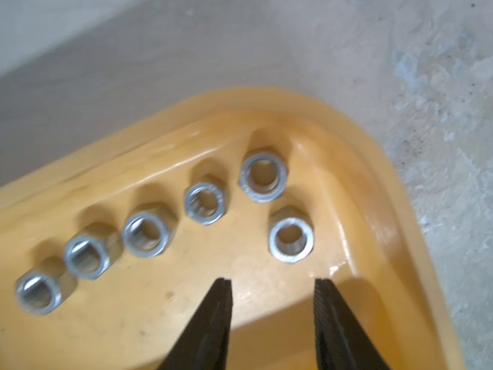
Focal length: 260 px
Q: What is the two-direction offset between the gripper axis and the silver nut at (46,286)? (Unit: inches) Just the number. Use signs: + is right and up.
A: [-5.2, -1.7]
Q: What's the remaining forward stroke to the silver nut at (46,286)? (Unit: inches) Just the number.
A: 1.4
